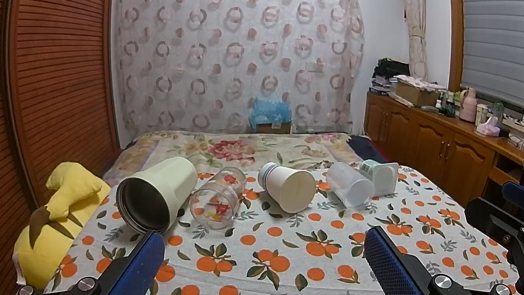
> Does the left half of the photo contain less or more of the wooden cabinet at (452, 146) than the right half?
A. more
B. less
B
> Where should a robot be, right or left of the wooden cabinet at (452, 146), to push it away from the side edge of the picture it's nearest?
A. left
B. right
B
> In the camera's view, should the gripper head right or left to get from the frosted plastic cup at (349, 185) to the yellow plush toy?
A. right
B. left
B
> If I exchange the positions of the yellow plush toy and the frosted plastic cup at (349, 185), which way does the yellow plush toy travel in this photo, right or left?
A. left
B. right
B
